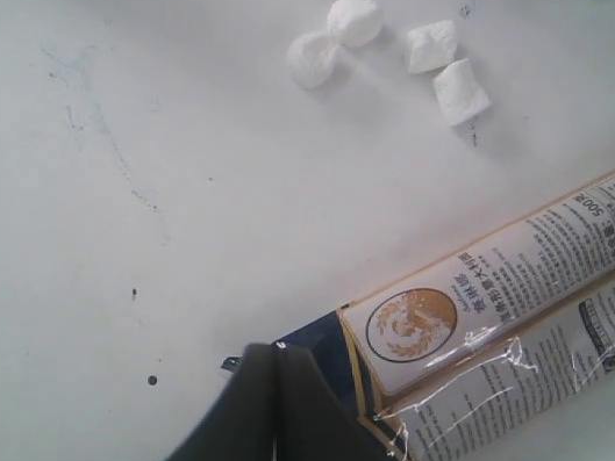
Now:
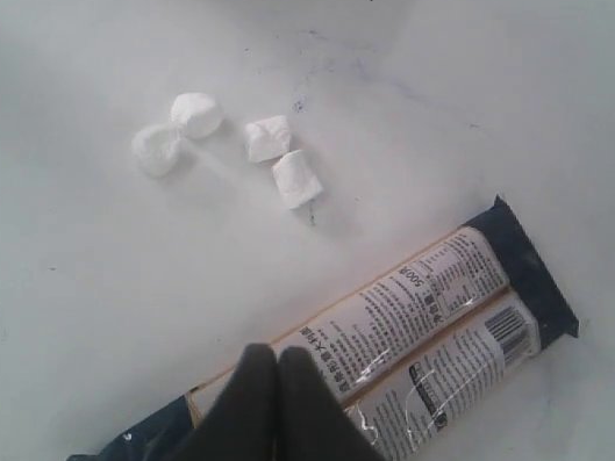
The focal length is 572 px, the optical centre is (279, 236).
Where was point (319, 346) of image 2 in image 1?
[479, 273]
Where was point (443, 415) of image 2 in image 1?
[613, 357]
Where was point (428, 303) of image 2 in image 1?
[607, 235]
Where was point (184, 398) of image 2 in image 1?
[335, 314]
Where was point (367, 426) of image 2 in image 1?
[528, 362]
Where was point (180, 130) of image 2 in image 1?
[338, 37]
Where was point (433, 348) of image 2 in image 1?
[608, 285]
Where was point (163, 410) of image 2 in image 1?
[313, 324]
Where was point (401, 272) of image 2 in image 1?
[577, 199]
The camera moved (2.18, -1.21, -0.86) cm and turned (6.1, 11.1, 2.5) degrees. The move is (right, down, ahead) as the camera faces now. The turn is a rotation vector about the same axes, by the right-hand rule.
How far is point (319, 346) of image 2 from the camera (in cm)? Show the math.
Same point in image 1: (479, 273)
Lens distortion: small
Without the rotation = (479, 273) rotated by (-6.1, -11.1, -2.5) degrees = (365, 326)
Parallax in x = 365 - 319 = 46 px
Pixels from centre = 365 - 279 = 86 px
Depth = (focal length × move right - pixels from centre × move ahead) / parallax = (572 × 2.18 - 86 × (-0.86)) / 46 = (1246.96 - (-73.96)) / 46 = 1320.92 / 46 = 28.7 cm
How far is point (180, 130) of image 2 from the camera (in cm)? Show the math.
Same point in image 1: (338, 37)
Lens distortion: small
Without the rotation = (338, 37) rotated by (-6.1, -11.1, -2.5) degrees = (219, 103)
Parallax in x = 219 - 180 = 39 px
Pixels from centre = 219 - 279 = -60 px
Depth = (focal length × move right - pixels from centre × move ahead) / parallax = (572 × 2.18 - (-60) × (-0.86)) / 39 = (1246.96 - 51.6) / 39 = 1195.36 / 39 = 30.7 cm
